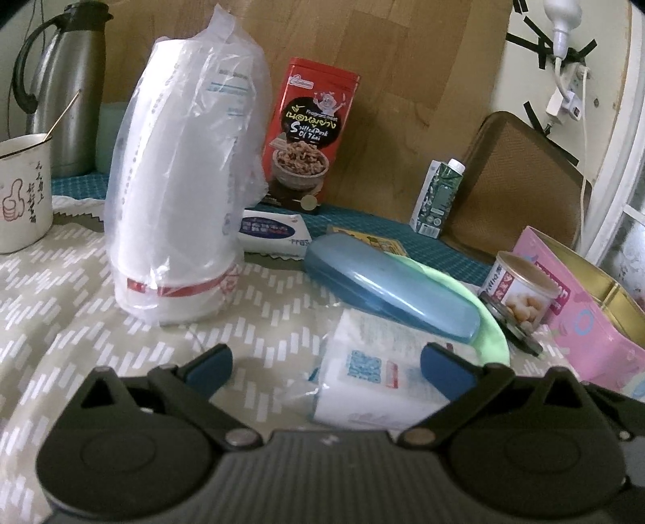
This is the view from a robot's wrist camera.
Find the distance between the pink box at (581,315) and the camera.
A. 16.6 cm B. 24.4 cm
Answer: B
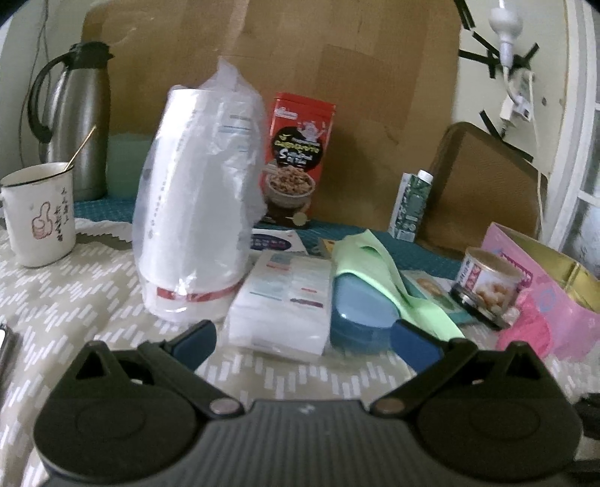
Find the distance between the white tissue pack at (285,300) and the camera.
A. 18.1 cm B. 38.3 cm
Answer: A
